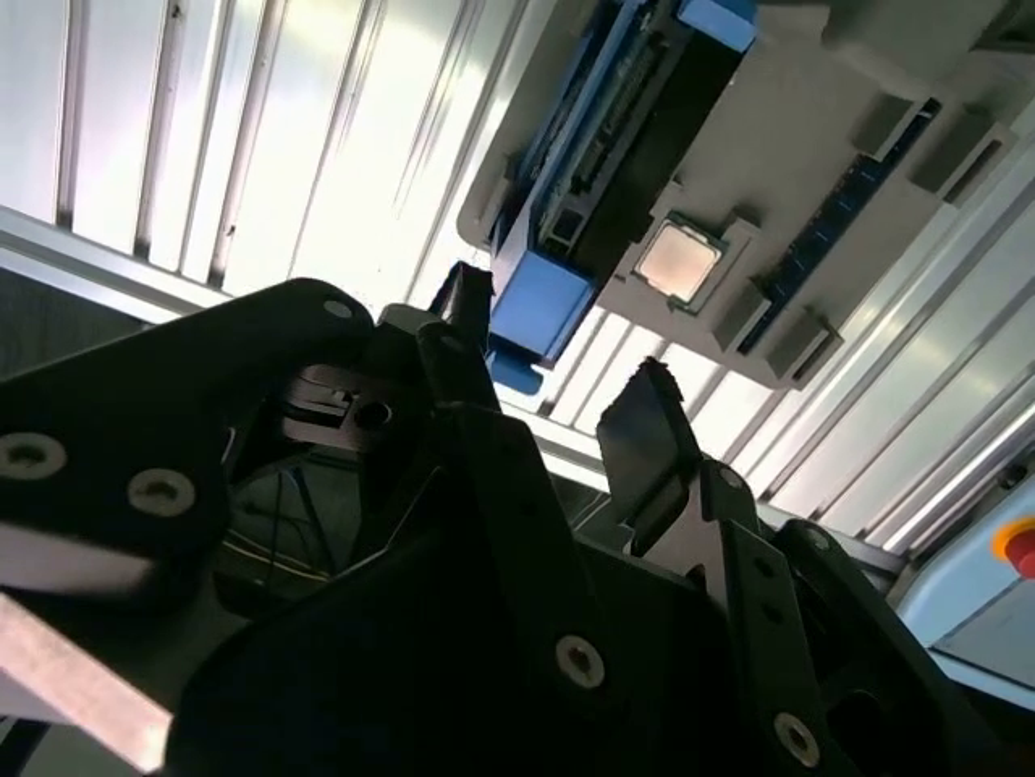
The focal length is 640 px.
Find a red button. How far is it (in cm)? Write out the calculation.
Position in the image: (1019, 549)
Endpoints: (1019, 533), (1019, 573)
Size in pixels = 573 - 533 = 40 px
True size ≈ 2.4 cm
Depth = focal length × true size / size in pixels = 640 × 2.4 / 40 = 38.4 cm
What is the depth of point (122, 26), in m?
0.286
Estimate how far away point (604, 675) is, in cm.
6.4
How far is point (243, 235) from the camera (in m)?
0.336
